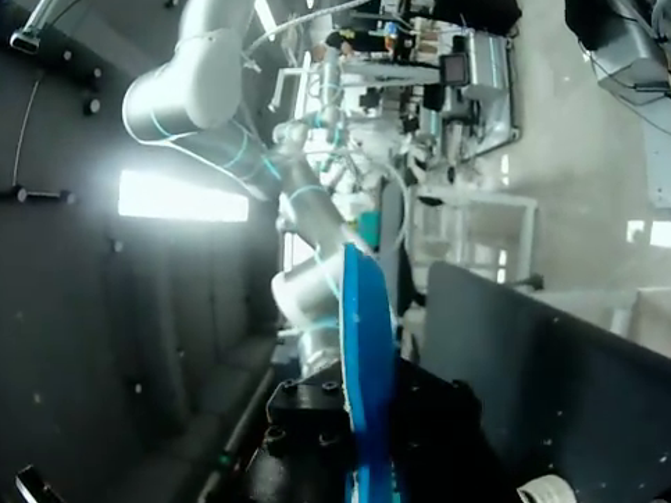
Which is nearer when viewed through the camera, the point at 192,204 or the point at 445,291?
the point at 445,291

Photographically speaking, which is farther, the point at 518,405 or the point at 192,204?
the point at 192,204

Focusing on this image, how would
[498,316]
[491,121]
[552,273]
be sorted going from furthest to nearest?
[491,121]
[552,273]
[498,316]

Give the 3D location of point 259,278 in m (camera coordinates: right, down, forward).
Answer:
(-1.470, 0.513, 5.509)

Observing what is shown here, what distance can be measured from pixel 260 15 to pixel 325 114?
9.562ft

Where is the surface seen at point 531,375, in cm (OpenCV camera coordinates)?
(20.2, 13.3, 24.0)

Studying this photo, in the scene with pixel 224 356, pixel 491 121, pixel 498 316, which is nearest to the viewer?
pixel 498 316

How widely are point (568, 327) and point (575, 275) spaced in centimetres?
104.8

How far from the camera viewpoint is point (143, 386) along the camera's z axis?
8.371 ft

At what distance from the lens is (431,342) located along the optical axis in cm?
67.1

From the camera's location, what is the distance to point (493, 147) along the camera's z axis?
165.8cm

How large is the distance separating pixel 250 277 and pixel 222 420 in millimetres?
2620

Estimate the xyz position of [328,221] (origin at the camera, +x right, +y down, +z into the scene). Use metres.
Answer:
(-0.012, -0.052, 0.512)

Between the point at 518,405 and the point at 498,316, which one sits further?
the point at 498,316

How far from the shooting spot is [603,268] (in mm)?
740

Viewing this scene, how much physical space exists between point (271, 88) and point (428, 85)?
10.955 feet

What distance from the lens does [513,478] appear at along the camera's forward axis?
21.6 cm

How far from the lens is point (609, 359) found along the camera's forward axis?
0.135 m

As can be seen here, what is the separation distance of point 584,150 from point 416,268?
94.6 centimetres

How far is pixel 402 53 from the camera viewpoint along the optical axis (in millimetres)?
1961

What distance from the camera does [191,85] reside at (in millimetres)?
297

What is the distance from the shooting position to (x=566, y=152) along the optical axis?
957mm

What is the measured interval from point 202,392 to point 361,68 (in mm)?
4502
